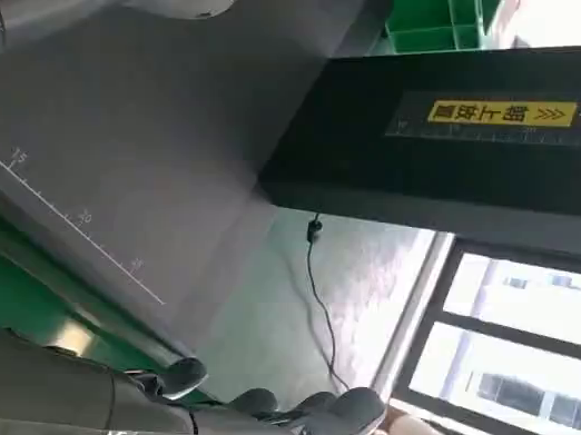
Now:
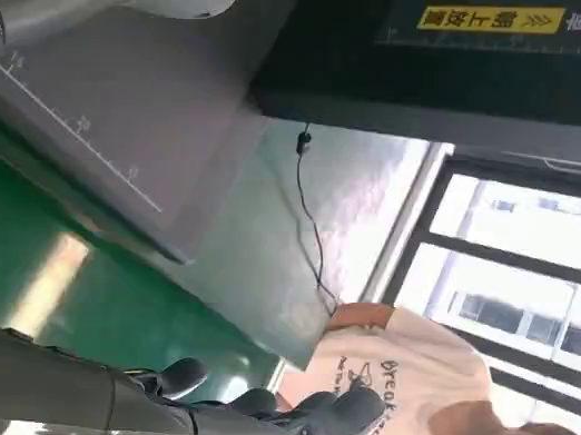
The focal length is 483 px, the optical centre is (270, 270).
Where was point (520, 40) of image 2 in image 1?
[533, 133]
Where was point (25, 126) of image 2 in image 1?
[23, 221]
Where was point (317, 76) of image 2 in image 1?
[327, 167]
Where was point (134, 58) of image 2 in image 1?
[141, 152]
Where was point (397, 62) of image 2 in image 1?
[408, 154]
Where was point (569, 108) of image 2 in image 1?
out of view
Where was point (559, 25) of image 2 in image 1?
[573, 118]
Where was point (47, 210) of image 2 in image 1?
[48, 301]
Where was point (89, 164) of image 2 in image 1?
[90, 257]
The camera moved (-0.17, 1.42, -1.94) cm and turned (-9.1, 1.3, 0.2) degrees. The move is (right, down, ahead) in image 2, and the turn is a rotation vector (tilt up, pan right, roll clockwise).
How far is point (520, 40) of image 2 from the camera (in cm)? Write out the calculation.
In image 1: (533, 133)
Lens distortion: small
With the camera's turn undone = (533, 133) rotated by (9.1, -1.3, -0.2) degrees = (534, 47)
Shift in x = 534 - 520 = 14 px
Pixels from centre = 534 - 270 = 264 px
Depth = (focal length × move right - pixels from centre × move ahead) / shift = (483 × (-0.17) - 264 × (-1.94)) / 14 = (-82.11 - (-512.16)) / 14 = 430.05 / 14 = 30.7 cm
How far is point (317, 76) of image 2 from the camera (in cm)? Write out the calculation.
In image 1: (327, 167)
Lens distortion: small
With the camera's turn undone = (327, 167) rotated by (9.1, -1.3, -0.2) degrees = (318, 83)
Shift in y = 83 - 76 = 7 px, too small to triangulate
Depth ≈ 37.5 cm
